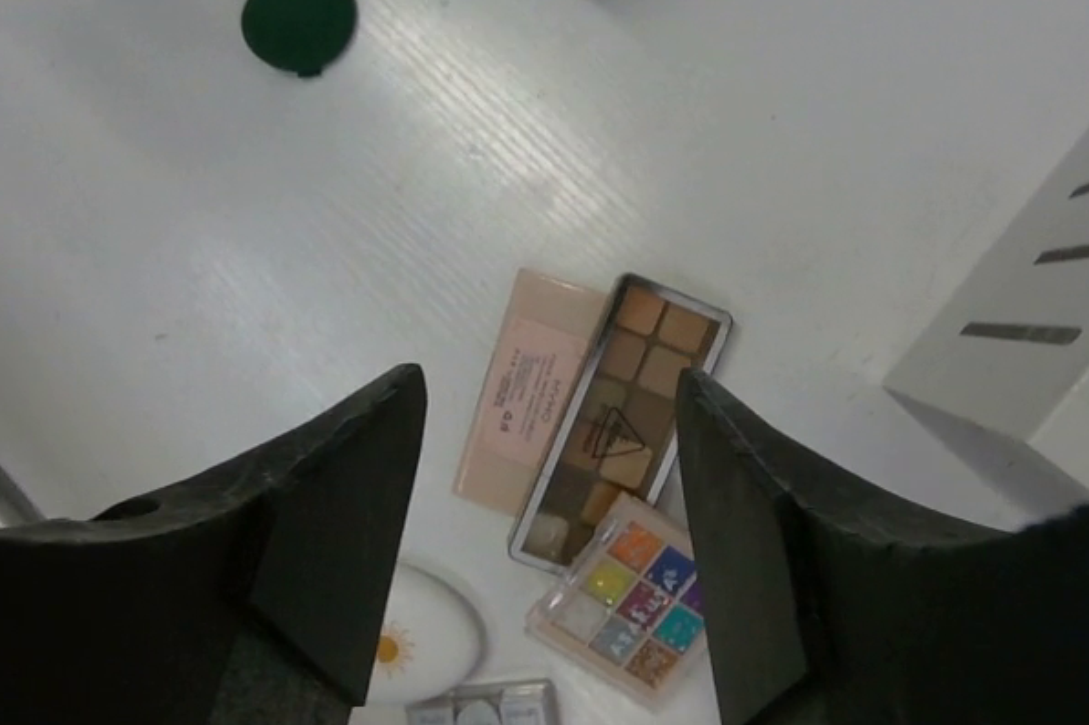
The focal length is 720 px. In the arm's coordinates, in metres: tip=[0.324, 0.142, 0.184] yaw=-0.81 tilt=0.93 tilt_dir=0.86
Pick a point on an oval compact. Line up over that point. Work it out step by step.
Oval compact: pixel (422, 636)
Spot straight below the gripper: (609, 357)
Gap right in the image: about -0.079 m
Gap up in the image: about -0.119 m
Image right, in the arm's axes = (cos(yaw), sin(yaw)) = (cos(-0.81), sin(-0.81)) = (0.689, -0.724)
Image up, in the arm's axes = (-sin(yaw), cos(yaw)) = (0.724, 0.689)
Move = gap right * image right + gap up * image up = -0.079 * (0.689, -0.724) + (-0.119) * (0.724, 0.689) = (-0.141, -0.025) m
New position = tip + move = (0.324, 0.142) + (-0.141, -0.025) = (0.183, 0.117) m
Length of the move = sqrt((-0.141)^2 + (-0.025)^2) = 0.143 m
Lined up to begin with (within 0.02 m)? 0.143 >= 0.02, so no
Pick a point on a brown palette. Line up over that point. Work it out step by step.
Brown palette: pixel (623, 417)
Spot straight below the gripper: (609, 357)
Gap right in the image: about 0.006 m
Gap up in the image: about -0.025 m
Image right, in the arm's axes = (cos(yaw), sin(yaw)) = (cos(-0.81), sin(-0.81)) = (0.689, -0.724)
Image up, in the arm's axes = (-sin(yaw), cos(yaw)) = (0.724, 0.689)
Move = gap right * image right + gap up * image up = 0.006 * (0.689, -0.724) + (-0.025) * (0.724, 0.689) = (-0.014, -0.022) m
New position = tip + move = (0.324, 0.142) + (-0.014, -0.022) = (0.310, 0.120) m
Length of the move = sqrt((-0.014)^2 + (-0.022)^2) = 0.026 m
Lined up to begin with (within 0.02 m)? 0.026 >= 0.02, so no
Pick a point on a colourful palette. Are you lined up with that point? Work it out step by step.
Colourful palette: pixel (633, 590)
Spot straight below the gripper: (609, 357)
Gap right in the image: about 0.010 m
Gap up in the image: about -0.097 m
Image right, in the arm's axes = (cos(yaw), sin(yaw)) = (cos(-0.81), sin(-0.81)) = (0.689, -0.724)
Image up, in the arm's axes = (-sin(yaw), cos(yaw)) = (0.724, 0.689)
Move = gap right * image right + gap up * image up = 0.010 * (0.689, -0.724) + (-0.097) * (0.724, 0.689) = (-0.063, -0.074) m
New position = tip + move = (0.324, 0.142) + (-0.063, -0.074) = (0.261, 0.068) m
Length of the move = sqrt((-0.063)^2 + (-0.074)^2) = 0.097 m
Lined up (within 0.02 m)? 0.097 >= 0.02, so no
